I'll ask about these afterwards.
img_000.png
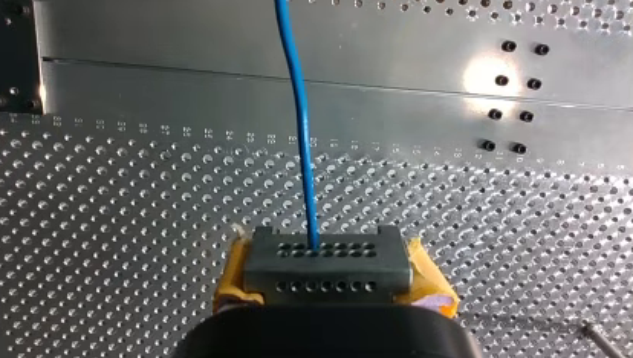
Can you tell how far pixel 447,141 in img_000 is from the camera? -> I'd say 17.4 inches.
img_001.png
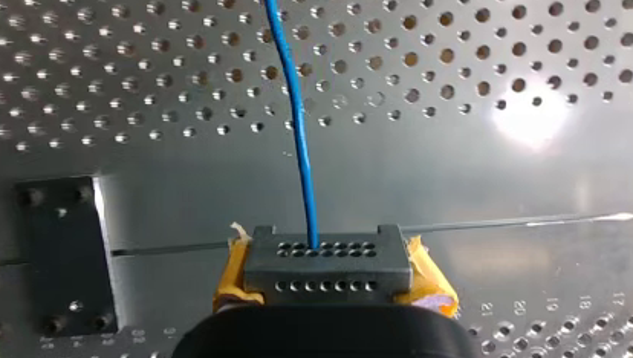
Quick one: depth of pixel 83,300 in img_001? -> I'd say 11.3 inches.
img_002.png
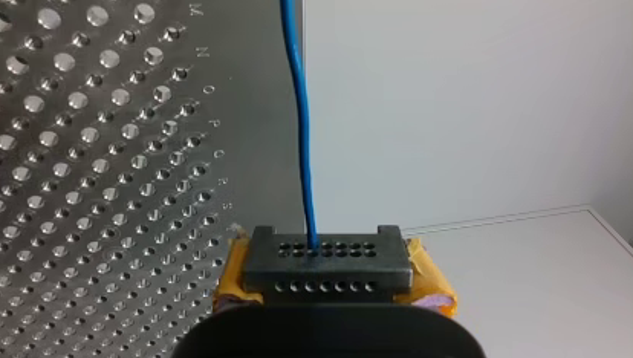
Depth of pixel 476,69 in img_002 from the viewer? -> Maybe 41.0 inches.
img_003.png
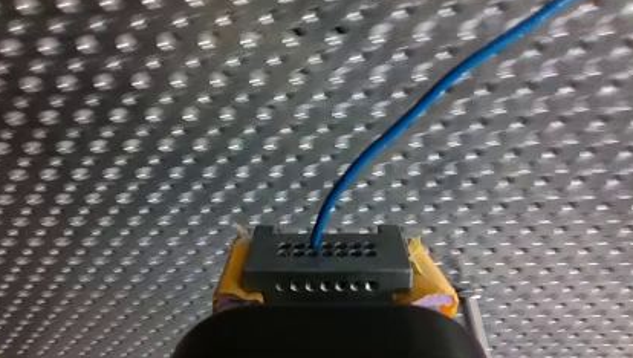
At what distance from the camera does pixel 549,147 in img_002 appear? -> About 48.4 inches.
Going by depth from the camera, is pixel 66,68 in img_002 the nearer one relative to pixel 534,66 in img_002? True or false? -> true
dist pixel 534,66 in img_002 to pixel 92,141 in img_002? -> Around 41.5 inches, point to point.
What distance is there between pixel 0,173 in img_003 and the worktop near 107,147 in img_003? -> It comes to 3.1 inches.
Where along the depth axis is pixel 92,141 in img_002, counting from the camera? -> That's 9.6 inches.
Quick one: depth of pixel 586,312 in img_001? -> I'd say 11.2 inches.
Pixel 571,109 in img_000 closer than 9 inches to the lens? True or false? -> false
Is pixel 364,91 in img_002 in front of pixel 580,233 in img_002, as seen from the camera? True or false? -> true
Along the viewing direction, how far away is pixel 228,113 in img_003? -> Maybe 9.7 inches.
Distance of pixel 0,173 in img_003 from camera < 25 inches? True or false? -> true
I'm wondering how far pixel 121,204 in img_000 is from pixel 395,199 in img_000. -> approx 10.7 inches
